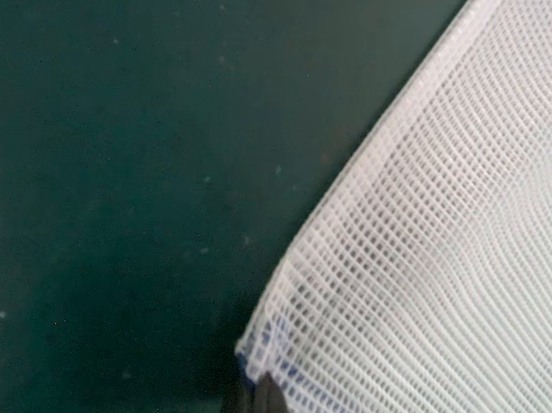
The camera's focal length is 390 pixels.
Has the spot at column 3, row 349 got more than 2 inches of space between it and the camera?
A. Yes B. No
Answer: A.
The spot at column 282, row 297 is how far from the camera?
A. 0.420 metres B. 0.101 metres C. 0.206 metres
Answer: B.
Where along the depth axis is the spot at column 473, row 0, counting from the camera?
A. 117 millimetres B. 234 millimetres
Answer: A.
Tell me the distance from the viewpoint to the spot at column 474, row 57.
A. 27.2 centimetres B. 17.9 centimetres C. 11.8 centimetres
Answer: C.
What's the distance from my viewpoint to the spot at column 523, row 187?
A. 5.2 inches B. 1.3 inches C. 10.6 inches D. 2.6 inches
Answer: A.
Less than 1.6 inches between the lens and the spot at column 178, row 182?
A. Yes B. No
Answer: B.
